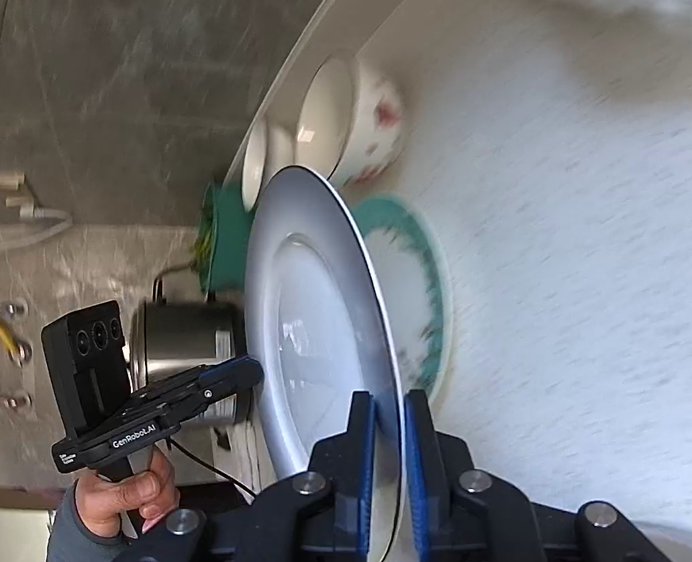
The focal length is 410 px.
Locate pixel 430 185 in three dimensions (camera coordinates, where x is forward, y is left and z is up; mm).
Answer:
(274, -57, 66)

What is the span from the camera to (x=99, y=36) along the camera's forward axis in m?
0.318

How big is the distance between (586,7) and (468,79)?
0.318 ft

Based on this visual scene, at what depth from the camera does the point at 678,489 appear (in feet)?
0.359

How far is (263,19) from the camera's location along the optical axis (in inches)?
13.85

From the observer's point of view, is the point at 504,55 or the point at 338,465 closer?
the point at 338,465

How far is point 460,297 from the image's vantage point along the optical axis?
248mm

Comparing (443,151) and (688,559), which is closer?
(688,559)

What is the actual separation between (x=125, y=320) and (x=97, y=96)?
0.531m

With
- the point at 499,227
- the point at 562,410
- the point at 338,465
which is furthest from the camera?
the point at 499,227

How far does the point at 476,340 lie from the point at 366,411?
13.9cm

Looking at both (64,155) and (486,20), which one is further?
(64,155)

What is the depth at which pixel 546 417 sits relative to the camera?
184 millimetres

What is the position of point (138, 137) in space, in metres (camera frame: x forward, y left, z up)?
(0.519, 0.304, 0.210)

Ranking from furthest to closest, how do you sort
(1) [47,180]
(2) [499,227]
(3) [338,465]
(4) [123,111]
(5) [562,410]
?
(1) [47,180] → (4) [123,111] → (2) [499,227] → (5) [562,410] → (3) [338,465]

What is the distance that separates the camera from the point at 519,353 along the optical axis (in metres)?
0.204

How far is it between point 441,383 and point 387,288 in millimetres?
94

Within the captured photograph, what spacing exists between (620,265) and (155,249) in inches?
35.64

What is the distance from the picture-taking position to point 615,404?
0.146 m

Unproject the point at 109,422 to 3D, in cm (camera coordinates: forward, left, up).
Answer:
(22.1, 15.3, -8.8)

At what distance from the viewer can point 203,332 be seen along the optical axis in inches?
25.66

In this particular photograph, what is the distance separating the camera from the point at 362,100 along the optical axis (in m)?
0.241

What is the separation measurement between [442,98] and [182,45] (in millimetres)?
298
